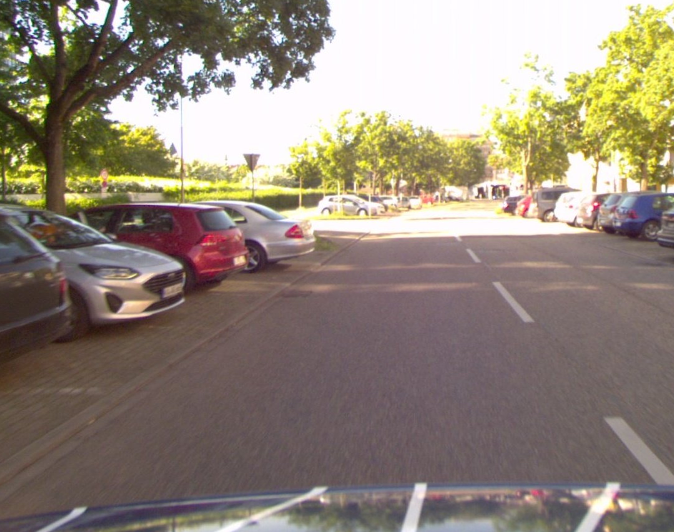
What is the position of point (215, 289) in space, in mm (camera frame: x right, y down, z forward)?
(-2018, 351, 10588)

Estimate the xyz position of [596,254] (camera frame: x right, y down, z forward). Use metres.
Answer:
(6.93, -0.30, 14.24)

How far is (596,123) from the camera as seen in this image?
2929 centimetres

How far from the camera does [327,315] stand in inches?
329

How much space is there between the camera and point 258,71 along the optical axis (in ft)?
59.6

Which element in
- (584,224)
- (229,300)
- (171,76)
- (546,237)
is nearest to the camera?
(229,300)

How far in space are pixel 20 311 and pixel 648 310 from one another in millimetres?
7227

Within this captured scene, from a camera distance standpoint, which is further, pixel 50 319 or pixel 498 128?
pixel 498 128

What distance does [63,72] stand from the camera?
1497 centimetres

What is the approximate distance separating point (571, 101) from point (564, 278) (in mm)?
34175

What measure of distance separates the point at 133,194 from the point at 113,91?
21675 mm

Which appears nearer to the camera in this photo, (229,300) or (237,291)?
(229,300)

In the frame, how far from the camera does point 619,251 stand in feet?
47.8

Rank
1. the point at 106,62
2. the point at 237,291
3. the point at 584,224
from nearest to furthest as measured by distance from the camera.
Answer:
1. the point at 237,291
2. the point at 106,62
3. the point at 584,224

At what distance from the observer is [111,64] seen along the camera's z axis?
1457cm

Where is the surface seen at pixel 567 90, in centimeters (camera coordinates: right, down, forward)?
(1823, -1373, 4107)

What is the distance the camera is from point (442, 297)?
9097 mm

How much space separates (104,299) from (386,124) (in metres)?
56.3

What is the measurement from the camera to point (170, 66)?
17700mm

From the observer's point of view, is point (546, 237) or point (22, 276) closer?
point (22, 276)

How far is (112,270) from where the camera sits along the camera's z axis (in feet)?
22.4

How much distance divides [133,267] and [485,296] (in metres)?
5.07

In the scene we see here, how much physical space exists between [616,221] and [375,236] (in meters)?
9.55
